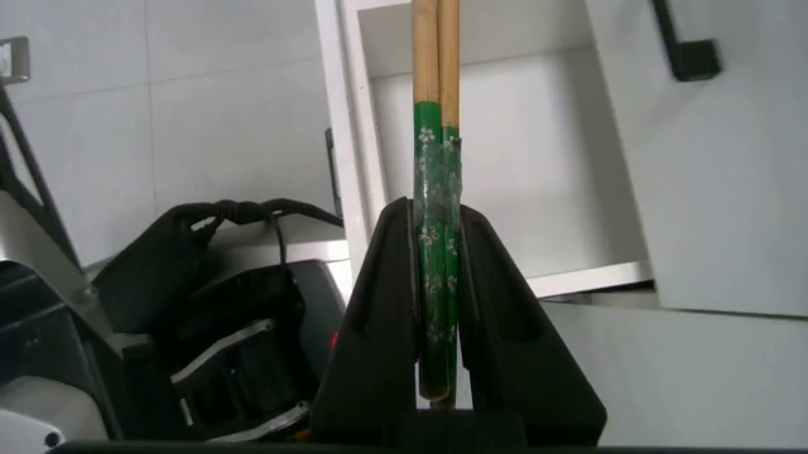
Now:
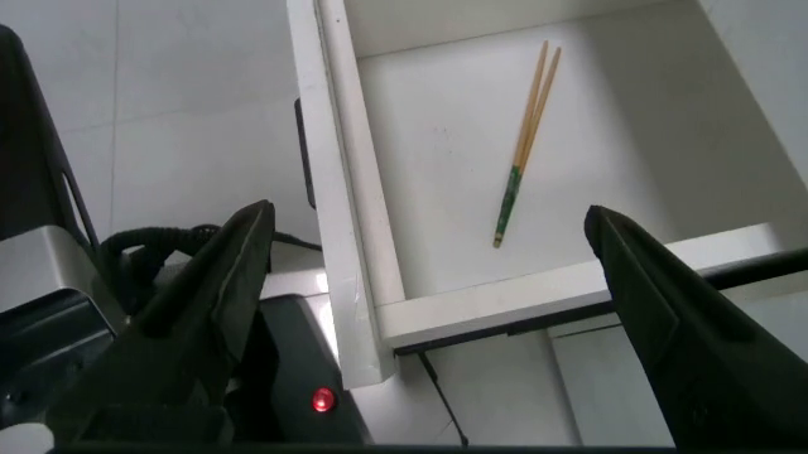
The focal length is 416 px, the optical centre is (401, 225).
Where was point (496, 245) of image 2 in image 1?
hidden
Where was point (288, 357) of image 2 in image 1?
[312, 307]
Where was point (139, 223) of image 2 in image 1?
[178, 180]
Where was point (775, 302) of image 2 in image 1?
[633, 312]
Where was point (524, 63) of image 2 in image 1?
[510, 89]
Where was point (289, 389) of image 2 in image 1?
[313, 330]
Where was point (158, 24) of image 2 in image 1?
out of view
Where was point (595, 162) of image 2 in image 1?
[556, 180]
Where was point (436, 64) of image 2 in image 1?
hidden
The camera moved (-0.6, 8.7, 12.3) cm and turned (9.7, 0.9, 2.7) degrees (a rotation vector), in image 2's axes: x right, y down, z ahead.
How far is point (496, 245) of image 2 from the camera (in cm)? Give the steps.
Same point in image 1: hidden, so can't triangulate
Estimated depth ≈ 38.5 cm
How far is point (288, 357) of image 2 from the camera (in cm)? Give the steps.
Same point in image 1: (312, 307)
Lens distortion: small
Corrected for the turn = (312, 307) rotated by (-9.7, -0.9, -2.7) degrees = (306, 388)
Disparity in y = 388 - 357 = 31 px
Pixels from centre = 388 - 225 = 163 px
Depth = (focal length * move down - pixels from centre * move ahead) / disparity = (416 * 8.7 - 163 * 12.3) / 31 = (3619.2 - 2004.9) / 31 = 1614.3 / 31 = 52.1 cm
